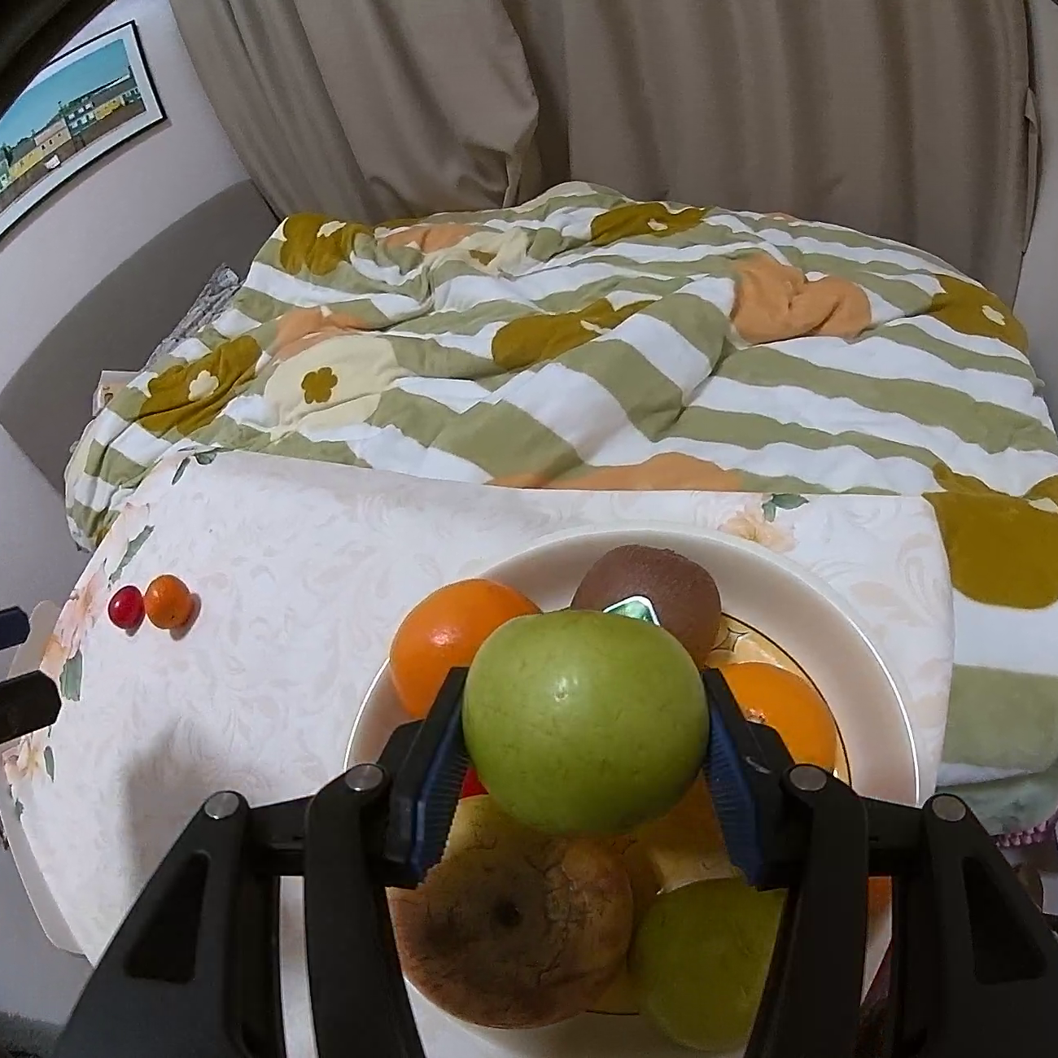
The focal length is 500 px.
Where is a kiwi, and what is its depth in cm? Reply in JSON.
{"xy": [654, 591], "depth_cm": 15.8}
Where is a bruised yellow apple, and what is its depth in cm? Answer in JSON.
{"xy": [516, 929], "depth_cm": 9.4}
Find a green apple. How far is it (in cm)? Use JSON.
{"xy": [585, 721], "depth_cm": 8.3}
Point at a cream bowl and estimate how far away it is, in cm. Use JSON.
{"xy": [866, 652], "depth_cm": 14.6}
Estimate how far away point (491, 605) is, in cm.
15.8
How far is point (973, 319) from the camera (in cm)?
54.2
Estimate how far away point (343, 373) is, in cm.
67.2
